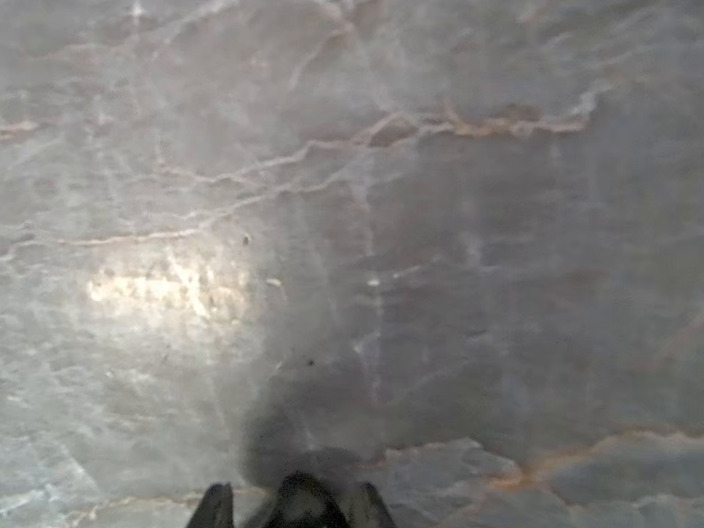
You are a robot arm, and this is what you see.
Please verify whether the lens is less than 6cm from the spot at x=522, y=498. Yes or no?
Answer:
No.
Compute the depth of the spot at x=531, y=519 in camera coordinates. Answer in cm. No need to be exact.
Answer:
10cm.
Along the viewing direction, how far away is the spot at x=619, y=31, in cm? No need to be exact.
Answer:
7cm.
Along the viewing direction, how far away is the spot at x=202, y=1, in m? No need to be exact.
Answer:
0.07m.
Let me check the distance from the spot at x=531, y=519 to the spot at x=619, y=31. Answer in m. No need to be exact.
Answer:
0.09m.
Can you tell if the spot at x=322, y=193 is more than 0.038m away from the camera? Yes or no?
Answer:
Yes.
